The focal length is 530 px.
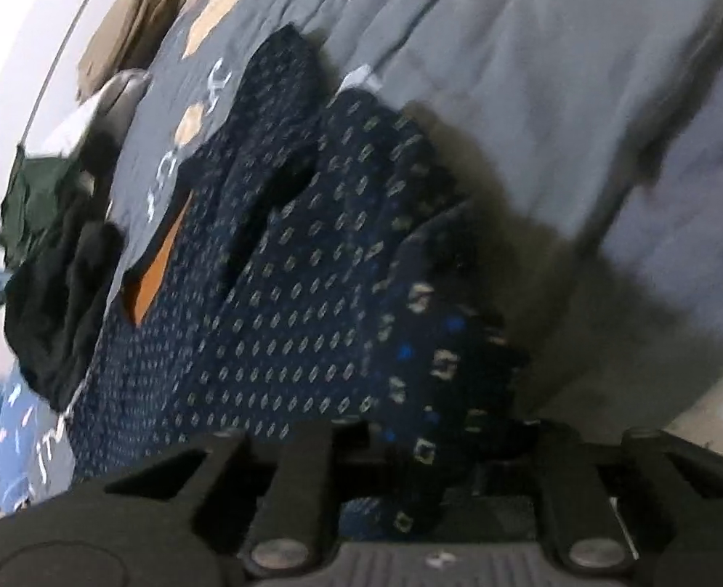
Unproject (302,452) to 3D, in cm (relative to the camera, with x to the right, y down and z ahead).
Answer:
(-1.0, 2.6, 8.6)

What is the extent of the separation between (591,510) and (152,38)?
5.144 feet

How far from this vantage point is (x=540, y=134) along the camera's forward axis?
0.177 metres

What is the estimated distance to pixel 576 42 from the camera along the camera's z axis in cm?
17.2

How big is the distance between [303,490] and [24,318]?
97.3 centimetres

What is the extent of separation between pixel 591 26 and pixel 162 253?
17.13 inches

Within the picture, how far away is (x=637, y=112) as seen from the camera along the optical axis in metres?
0.146

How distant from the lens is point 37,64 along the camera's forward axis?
1.517 meters

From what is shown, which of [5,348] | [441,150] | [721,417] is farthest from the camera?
[5,348]

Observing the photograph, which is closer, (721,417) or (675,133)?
(721,417)

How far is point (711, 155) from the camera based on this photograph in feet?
0.450

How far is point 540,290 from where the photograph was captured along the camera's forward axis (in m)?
0.164

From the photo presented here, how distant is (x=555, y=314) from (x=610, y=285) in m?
0.020

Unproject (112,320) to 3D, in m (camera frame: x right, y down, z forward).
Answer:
(-0.264, 0.031, 0.531)

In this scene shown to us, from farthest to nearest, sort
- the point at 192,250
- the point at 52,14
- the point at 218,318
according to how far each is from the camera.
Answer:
1. the point at 52,14
2. the point at 192,250
3. the point at 218,318

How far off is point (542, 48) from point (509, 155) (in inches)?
1.83

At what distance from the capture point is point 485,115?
0.199 metres

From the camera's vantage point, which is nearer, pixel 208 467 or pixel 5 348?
pixel 208 467

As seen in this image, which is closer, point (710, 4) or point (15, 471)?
point (710, 4)

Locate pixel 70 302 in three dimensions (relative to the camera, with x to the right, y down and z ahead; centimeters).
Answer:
(-42.6, 1.8, 70.6)

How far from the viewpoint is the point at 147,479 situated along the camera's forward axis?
0.264 ft

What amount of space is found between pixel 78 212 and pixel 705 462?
100.9cm

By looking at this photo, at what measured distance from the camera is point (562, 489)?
70 mm
